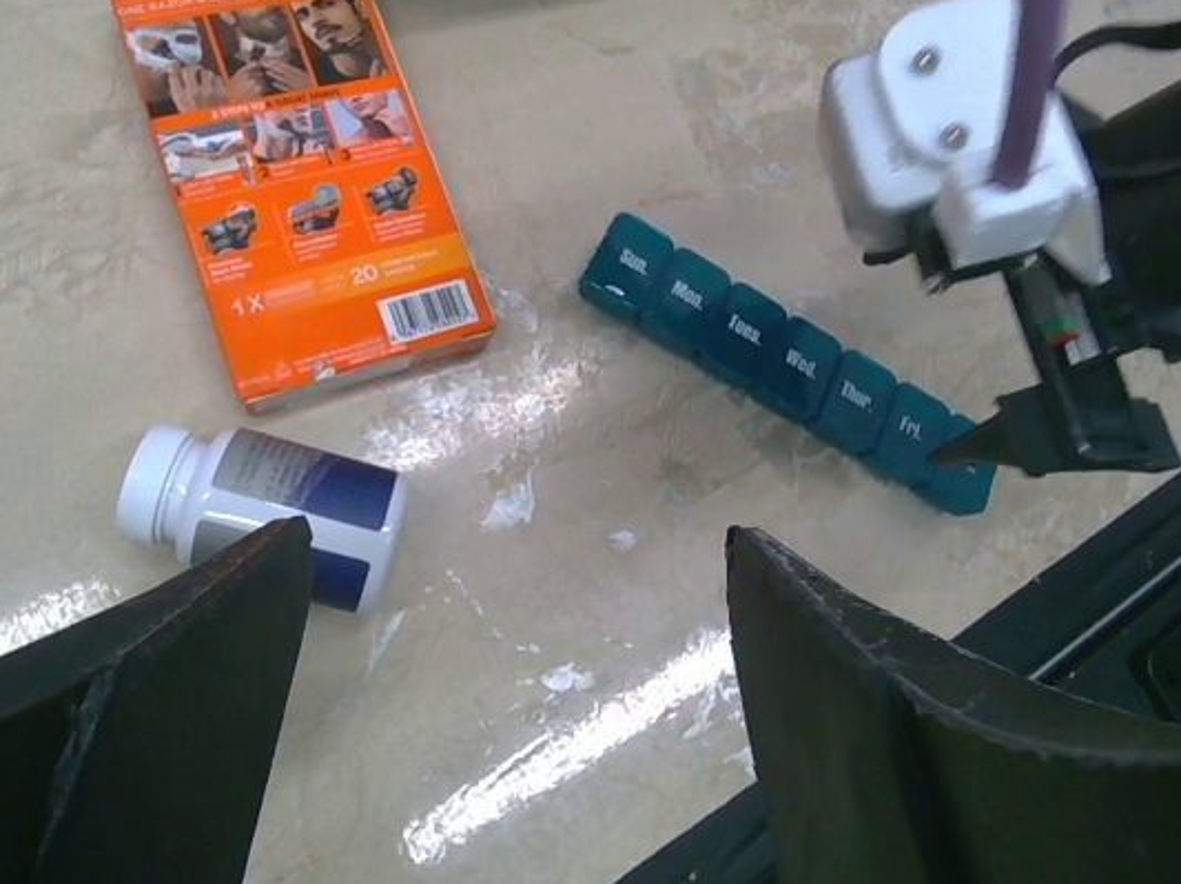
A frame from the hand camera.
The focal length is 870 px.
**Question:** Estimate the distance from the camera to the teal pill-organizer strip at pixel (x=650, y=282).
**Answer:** roughly 14.1 inches

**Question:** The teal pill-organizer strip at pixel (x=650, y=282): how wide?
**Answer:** roughly 1.6 inches

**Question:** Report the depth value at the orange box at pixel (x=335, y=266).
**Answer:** roughly 12.8 inches

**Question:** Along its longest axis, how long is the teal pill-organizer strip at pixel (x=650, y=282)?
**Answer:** roughly 7.9 inches

